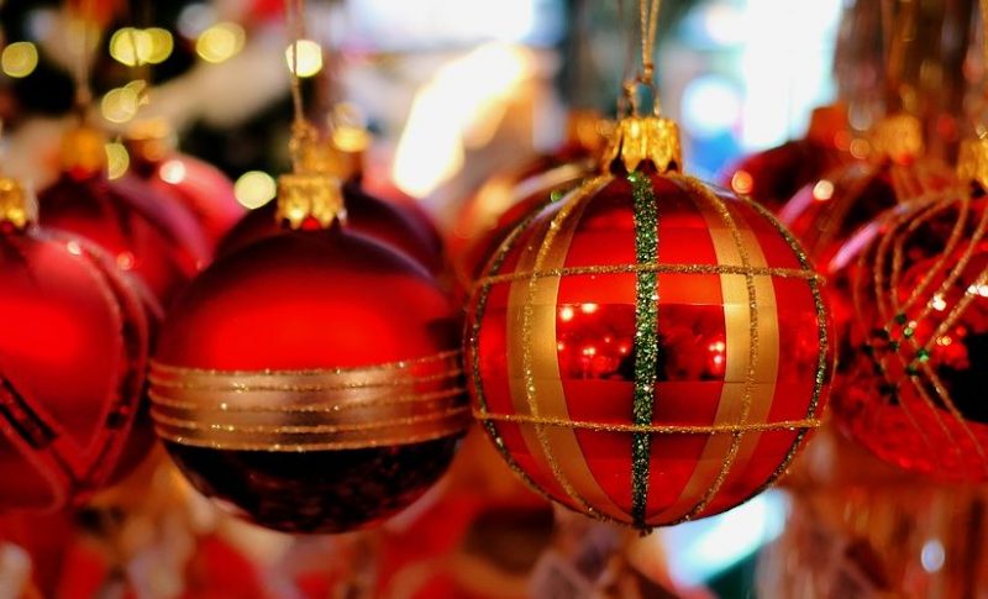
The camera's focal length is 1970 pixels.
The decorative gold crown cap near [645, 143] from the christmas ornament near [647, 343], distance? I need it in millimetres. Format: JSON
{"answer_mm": 59}
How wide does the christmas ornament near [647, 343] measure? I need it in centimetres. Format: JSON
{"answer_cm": 7.7}
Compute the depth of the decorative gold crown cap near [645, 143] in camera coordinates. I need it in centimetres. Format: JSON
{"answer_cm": 45.3}
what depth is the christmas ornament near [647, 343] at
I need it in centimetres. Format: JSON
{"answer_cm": 41.5}
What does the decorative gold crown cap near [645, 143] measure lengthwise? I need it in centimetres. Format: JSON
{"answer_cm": 1.6}
